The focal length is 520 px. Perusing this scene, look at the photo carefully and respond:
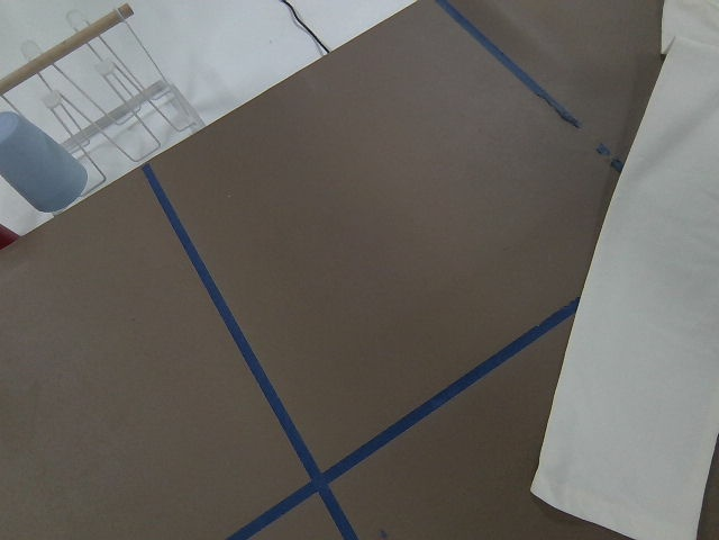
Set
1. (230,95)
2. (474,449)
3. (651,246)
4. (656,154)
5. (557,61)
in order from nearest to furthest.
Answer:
1. (474,449)
2. (651,246)
3. (656,154)
4. (557,61)
5. (230,95)

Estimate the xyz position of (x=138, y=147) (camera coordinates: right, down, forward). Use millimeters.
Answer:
(-311, -176, 734)

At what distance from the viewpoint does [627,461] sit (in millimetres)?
413

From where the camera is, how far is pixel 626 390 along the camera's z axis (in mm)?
433

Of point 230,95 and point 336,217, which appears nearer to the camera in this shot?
point 336,217

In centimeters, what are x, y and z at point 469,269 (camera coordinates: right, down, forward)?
(10.3, -0.3, 49.4)

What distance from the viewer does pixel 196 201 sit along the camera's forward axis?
22.32 inches

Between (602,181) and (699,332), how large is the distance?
16.3 cm

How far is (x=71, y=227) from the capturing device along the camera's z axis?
576 millimetres

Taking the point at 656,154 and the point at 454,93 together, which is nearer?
the point at 656,154

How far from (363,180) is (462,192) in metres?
0.103

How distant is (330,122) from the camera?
583mm

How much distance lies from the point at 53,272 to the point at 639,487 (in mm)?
590

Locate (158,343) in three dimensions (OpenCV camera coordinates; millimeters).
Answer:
(-196, 69, 509)

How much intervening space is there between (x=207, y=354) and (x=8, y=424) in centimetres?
20.3

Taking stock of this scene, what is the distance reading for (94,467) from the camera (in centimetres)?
47.0

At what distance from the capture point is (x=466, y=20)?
2.007ft

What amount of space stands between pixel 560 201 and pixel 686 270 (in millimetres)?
126

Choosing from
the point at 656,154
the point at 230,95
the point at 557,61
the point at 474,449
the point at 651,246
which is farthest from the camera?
the point at 230,95

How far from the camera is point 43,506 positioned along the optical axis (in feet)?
1.519

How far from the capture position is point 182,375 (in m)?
0.493

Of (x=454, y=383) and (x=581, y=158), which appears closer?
(x=454, y=383)

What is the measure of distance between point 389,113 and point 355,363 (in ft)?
0.919
